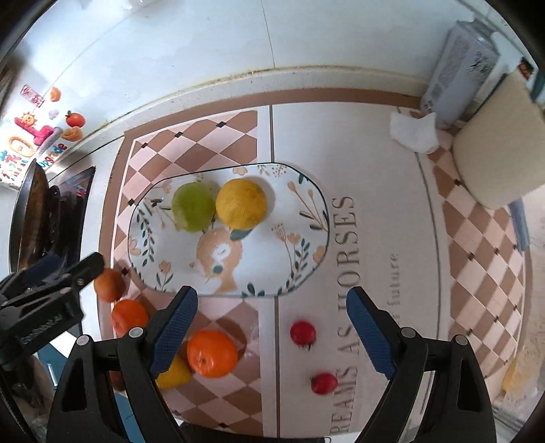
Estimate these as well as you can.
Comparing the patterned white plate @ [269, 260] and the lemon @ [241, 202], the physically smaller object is the lemon.
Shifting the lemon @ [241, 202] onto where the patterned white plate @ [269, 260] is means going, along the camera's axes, 0.029 meters to the right, 0.065 meters down and 0.030 meters forward.
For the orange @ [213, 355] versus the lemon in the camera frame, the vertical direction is down.
